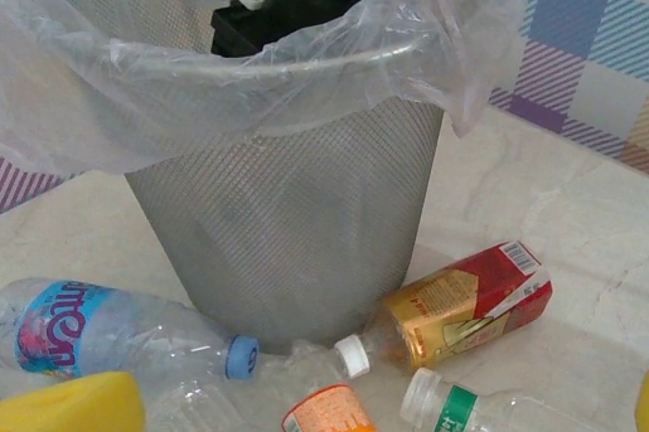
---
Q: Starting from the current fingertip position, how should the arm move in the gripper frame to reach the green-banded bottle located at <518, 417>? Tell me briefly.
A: Shift 10.4 centimeters to the right, 24.1 centimeters down and 20.6 centimeters forward.
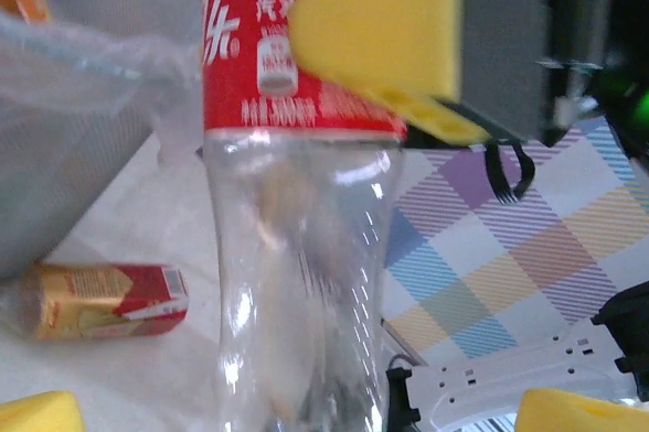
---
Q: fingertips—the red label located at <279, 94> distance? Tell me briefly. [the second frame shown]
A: 7.5 centimeters, roughly.
